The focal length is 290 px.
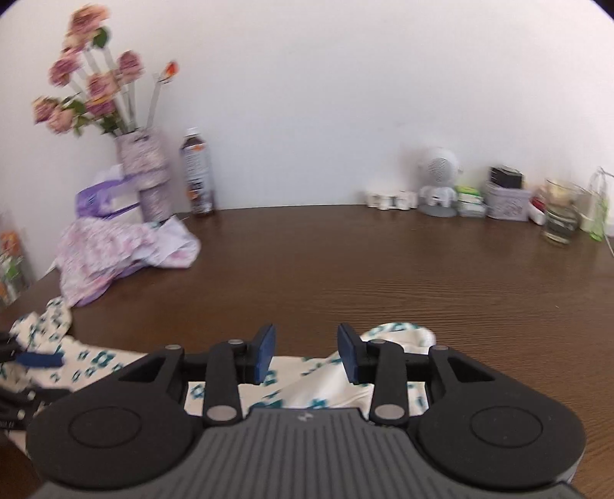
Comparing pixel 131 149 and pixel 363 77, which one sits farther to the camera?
pixel 131 149

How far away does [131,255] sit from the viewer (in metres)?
0.402

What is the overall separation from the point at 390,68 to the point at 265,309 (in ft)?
1.723

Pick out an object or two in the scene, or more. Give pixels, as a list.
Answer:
- garment (395, 333)

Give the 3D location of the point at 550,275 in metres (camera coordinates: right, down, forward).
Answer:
(0.344, 0.023, 0.295)

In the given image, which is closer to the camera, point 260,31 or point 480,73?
point 480,73

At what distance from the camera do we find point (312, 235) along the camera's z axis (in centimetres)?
48.4

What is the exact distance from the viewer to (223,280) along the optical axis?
0.381 metres

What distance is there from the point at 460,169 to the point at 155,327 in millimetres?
630

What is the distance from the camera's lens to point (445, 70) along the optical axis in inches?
17.65

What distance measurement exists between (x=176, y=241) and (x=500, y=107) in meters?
0.703

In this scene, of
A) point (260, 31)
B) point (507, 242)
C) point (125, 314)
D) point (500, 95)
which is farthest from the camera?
point (260, 31)

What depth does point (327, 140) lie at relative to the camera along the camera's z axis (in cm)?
58.0

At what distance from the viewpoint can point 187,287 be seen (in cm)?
37.2

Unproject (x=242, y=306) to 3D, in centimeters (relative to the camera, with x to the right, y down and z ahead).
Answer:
(-7.4, 5.5, 32.4)

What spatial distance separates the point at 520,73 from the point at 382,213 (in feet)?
1.557

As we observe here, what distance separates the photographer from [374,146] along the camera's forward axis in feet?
1.854

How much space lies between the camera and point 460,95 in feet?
1.527
